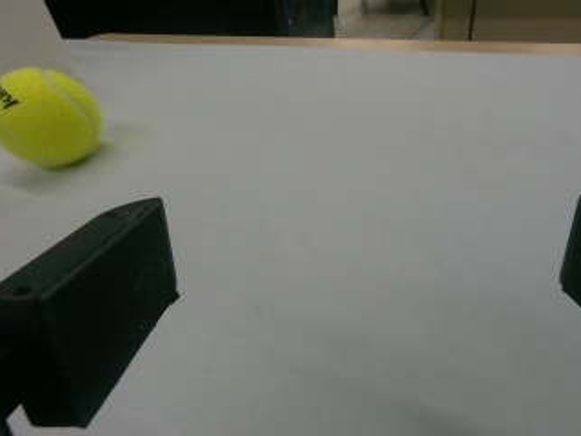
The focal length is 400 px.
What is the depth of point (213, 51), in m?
0.48
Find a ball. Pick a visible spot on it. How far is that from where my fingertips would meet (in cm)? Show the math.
Where the fingertips would meet: at (370, 240), depth ≈ 11.2 cm
Ball: at (42, 115), depth ≈ 25.0 cm
Ahead = object depth - fingertip depth = 25.0 - 11.2 = 13.8 cm
Right of the fingertips ≈ -19.8 cm
Down from the fingertips ≈ -7.2 cm
Straight-line distance = sqrt(ahead^2 + right^2 + down^2) = sqrt(13.8^2 + (-19.8)^2 + (-7.2)^2) = 25.2 cm
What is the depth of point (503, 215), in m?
0.20
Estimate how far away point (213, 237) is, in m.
0.21
